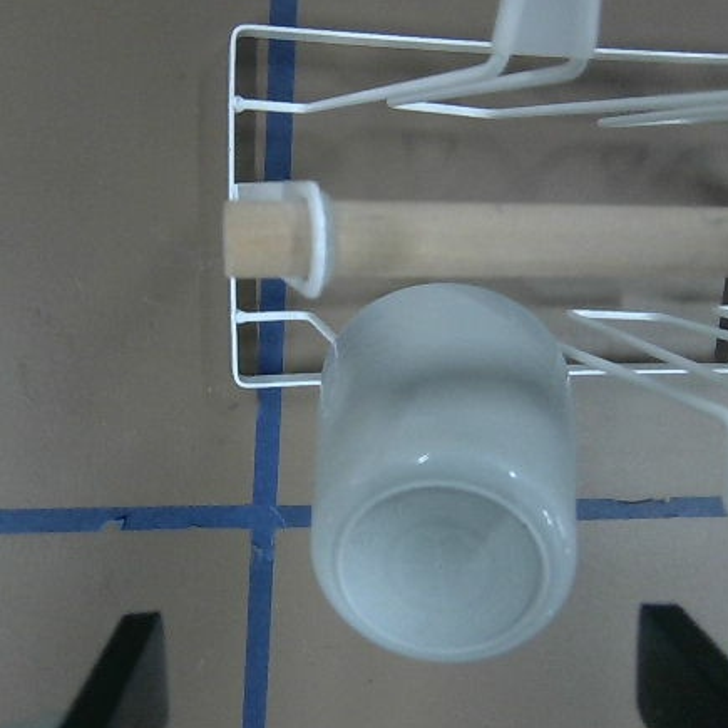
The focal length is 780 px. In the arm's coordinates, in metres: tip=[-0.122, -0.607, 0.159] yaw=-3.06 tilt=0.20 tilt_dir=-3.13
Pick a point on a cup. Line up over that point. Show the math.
Cup: pixel (444, 507)
Spot straight below the gripper: (384, 606)
Offset right in the image ≈ 0.011 m
Offset up in the image ≈ 0.023 m
Image right, in the arm's axes = (cos(yaw), sin(yaw)) = (cos(-3.06), sin(-3.06)) = (-0.997, -0.082)
Image up, in the arm's axes = (-sin(yaw), cos(yaw)) = (0.082, -0.997)
Move = offset right * image right + offset up * image up = 0.011 * (-0.997, -0.082) + 0.023 * (0.082, -0.997) = (-0.009, -0.024) m
New position = tip + move = (-0.122, -0.607) + (-0.009, -0.024) = (-0.131, -0.631) m
Length of the move = sqrt((-0.009)^2 + (-0.024)^2) = 0.026 m
Lined up already (within 0.02 m)? 0.026 >= 0.02, so no
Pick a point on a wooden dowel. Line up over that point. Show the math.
Wooden dowel: pixel (385, 240)
Spot straight below the gripper: (384, 606)
Offset right in the image ≈ -0.006 m
Offset up in the image ≈ 0.078 m
Image right, in the arm's axes = (cos(yaw), sin(yaw)) = (cos(-3.06), sin(-3.06)) = (-0.997, -0.082)
Image up, in the arm's axes = (-sin(yaw), cos(yaw)) = (0.082, -0.997)
Move = offset right * image right + offset up * image up = -0.006 * (-0.997, -0.082) + 0.078 * (0.082, -0.997) = (0.012, -0.077) m
New position = tip + move = (-0.122, -0.607) + (0.012, -0.077) = (-0.110, -0.684) m
Length of the move = sqrt(0.012^2 + (-0.077)^2) = 0.078 m
Lined up already (within 0.02 m)? 0.078 >= 0.02, so no
